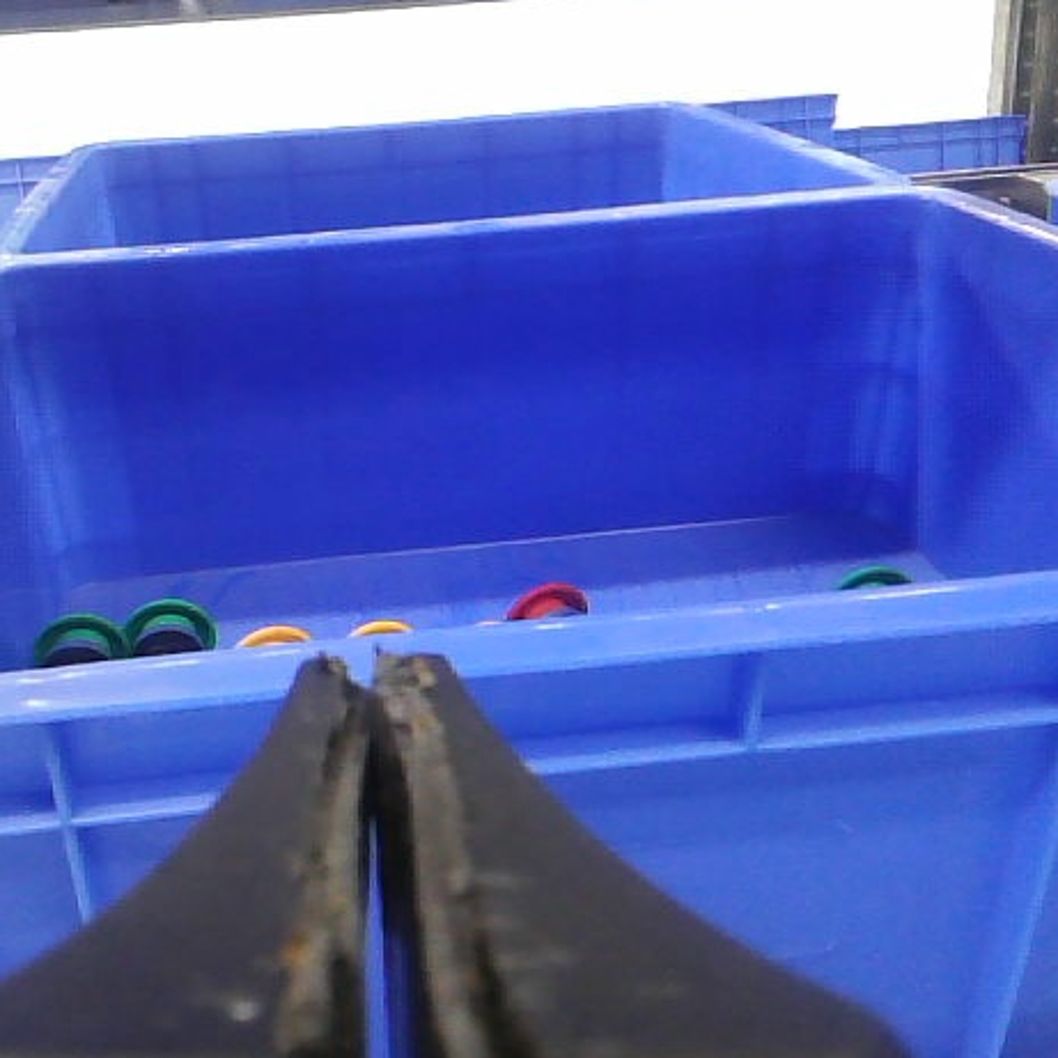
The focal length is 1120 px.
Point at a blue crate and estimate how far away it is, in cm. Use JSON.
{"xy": [127, 193], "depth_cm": 78.7}
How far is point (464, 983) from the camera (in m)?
0.066
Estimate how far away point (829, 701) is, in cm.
22.3
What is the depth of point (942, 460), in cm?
50.1
